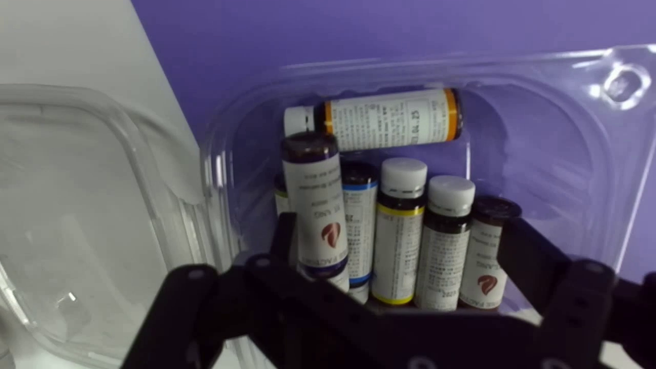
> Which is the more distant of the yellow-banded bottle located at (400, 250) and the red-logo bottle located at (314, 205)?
The yellow-banded bottle.
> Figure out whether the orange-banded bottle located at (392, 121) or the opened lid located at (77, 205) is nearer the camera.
The orange-banded bottle.
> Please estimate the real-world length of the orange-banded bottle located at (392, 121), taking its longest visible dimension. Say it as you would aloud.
Three inches.
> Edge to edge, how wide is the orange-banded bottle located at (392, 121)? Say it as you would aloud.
One inch.
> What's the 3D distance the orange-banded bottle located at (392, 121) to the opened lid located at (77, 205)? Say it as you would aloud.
Seven inches.
